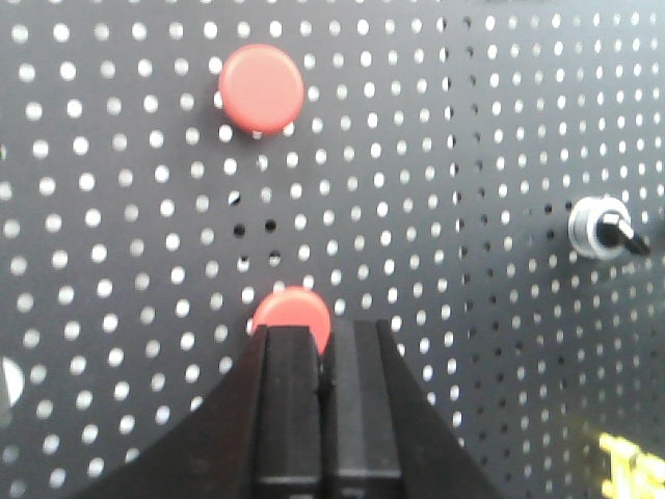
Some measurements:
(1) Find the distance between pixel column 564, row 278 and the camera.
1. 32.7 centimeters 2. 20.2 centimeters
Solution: 1. 32.7 centimeters
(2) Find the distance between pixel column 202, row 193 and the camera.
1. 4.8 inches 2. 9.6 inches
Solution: 2. 9.6 inches
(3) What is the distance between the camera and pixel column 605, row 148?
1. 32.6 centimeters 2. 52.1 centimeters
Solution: 1. 32.6 centimeters
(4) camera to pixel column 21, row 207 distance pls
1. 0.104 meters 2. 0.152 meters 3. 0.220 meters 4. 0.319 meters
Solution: 3. 0.220 meters
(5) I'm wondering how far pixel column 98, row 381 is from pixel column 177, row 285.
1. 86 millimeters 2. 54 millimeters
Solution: 2. 54 millimeters
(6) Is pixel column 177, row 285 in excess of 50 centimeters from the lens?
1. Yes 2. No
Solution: 2. No
